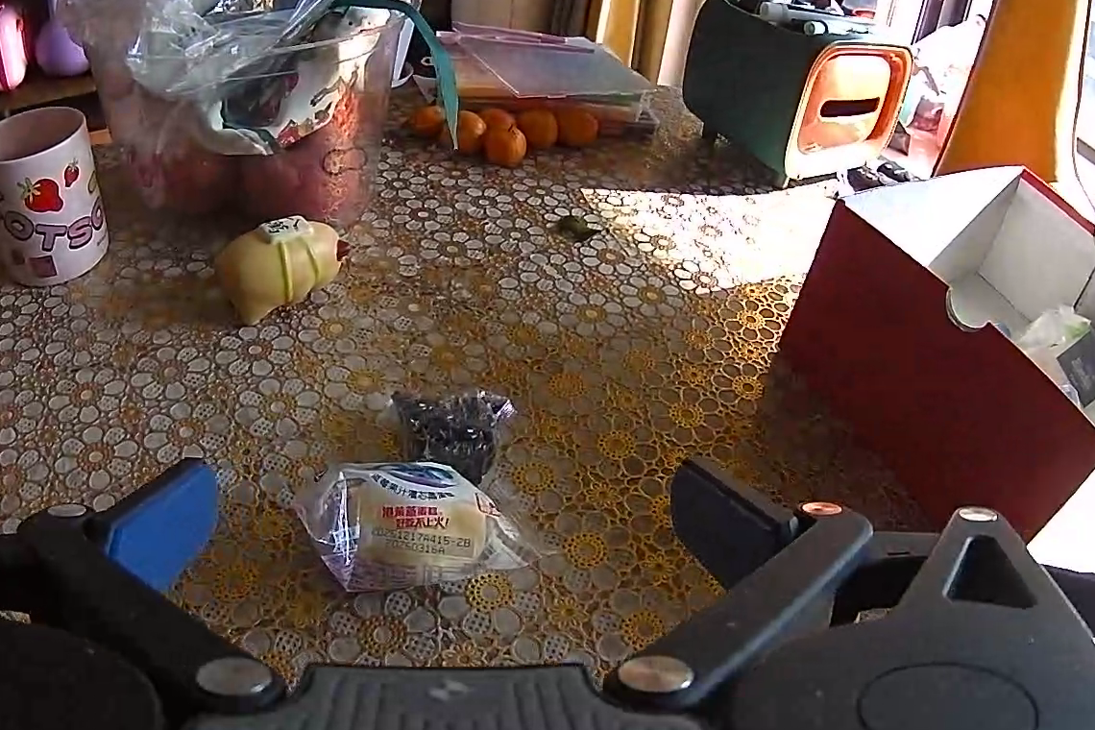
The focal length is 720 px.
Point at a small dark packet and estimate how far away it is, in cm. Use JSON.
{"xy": [454, 422], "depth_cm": 32.9}
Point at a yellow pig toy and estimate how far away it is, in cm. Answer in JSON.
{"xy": [281, 263], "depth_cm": 38.9}
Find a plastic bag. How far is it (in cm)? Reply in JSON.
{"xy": [262, 105], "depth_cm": 42.4}
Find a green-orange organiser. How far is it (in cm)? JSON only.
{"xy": [790, 95], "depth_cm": 51.4}
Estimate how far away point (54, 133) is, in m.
0.42
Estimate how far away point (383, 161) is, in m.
0.57
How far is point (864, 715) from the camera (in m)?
0.05
